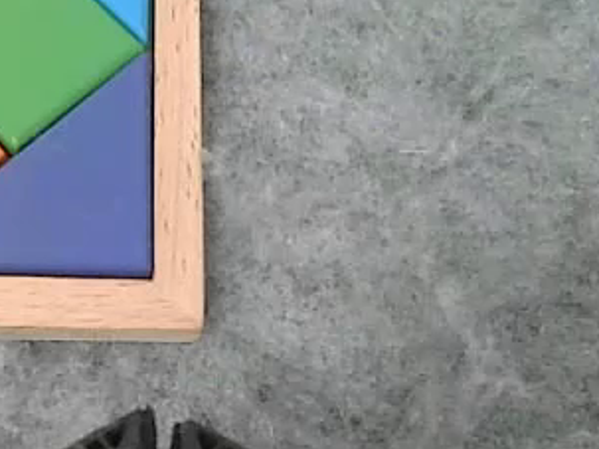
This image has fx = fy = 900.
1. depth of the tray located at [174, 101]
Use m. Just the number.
0.181
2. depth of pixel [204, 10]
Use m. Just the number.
0.191
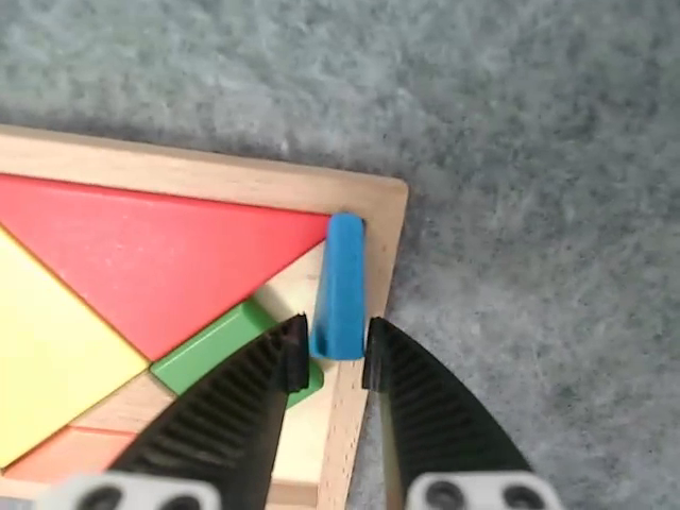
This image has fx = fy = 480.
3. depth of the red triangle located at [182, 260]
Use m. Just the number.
0.130
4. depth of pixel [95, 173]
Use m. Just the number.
0.120
